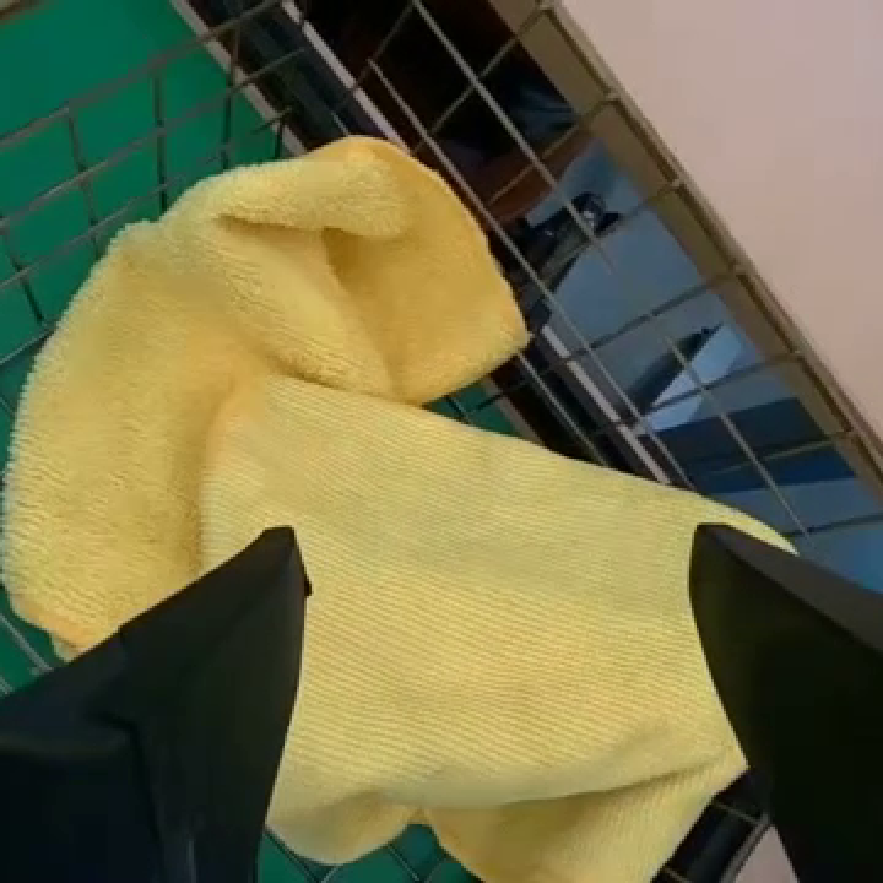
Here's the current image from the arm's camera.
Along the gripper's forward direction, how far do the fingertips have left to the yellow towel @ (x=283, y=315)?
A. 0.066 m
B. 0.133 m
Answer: B
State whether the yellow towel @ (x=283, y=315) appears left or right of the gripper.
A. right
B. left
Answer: B
